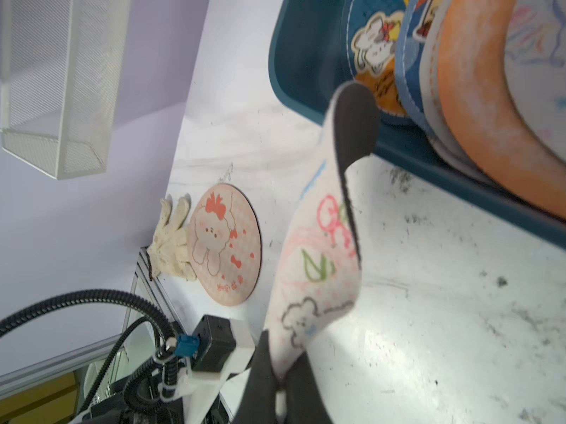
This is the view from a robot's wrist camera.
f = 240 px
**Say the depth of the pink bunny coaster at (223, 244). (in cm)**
37.2 cm

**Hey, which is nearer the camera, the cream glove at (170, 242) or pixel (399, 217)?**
Pixel (399, 217)

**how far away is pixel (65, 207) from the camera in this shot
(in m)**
0.446 m

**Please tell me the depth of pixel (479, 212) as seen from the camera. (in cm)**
18.0 cm

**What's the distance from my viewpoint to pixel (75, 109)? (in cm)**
25.9 cm

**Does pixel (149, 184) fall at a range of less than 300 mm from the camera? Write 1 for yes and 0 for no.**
0

